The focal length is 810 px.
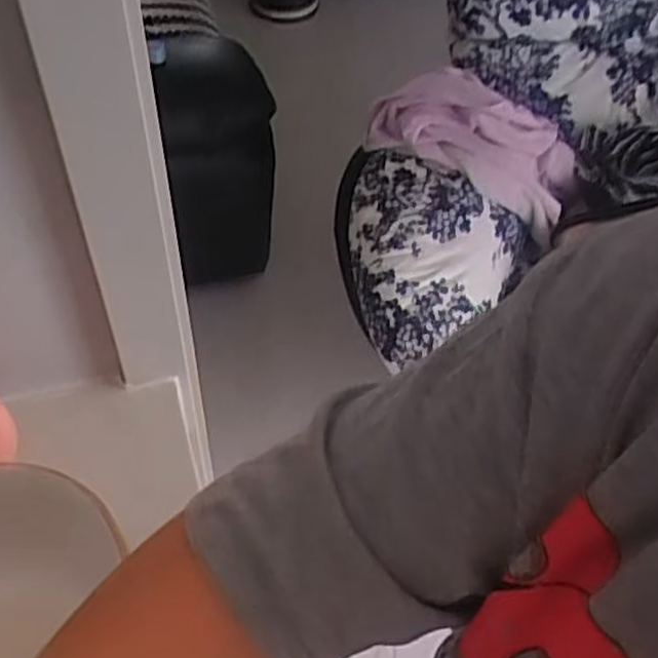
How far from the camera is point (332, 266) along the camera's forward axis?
67.47 inches

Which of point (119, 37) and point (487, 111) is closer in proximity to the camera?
point (119, 37)

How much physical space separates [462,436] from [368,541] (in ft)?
0.182

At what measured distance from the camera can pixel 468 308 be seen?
1.282 meters

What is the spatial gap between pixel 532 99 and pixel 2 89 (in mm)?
1278

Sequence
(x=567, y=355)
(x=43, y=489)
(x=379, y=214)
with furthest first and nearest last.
(x=379, y=214), (x=43, y=489), (x=567, y=355)

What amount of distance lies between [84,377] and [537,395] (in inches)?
17.20

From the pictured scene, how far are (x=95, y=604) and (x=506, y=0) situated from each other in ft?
4.398

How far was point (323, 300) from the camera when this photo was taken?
5.664 feet

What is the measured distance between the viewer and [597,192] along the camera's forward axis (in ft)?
4.652

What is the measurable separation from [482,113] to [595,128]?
270 mm

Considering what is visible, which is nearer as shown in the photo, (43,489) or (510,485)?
(510,485)

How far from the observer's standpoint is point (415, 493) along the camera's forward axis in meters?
0.291

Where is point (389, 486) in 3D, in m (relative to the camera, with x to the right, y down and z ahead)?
(0.022, 0.058, 0.297)

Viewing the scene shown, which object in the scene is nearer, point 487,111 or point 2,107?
point 2,107

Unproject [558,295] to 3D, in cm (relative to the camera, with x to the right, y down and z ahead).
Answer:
(7.7, -1.1, 27.4)

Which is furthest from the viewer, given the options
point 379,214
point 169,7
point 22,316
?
point 169,7

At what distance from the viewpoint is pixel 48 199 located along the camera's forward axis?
0.501 metres

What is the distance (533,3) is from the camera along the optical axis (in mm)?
1427

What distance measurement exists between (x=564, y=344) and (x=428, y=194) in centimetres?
107.8

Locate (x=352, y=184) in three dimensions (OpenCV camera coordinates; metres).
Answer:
(0.040, -0.248, 1.411)

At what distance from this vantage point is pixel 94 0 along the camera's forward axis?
35.7 cm

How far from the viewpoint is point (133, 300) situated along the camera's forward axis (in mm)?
584
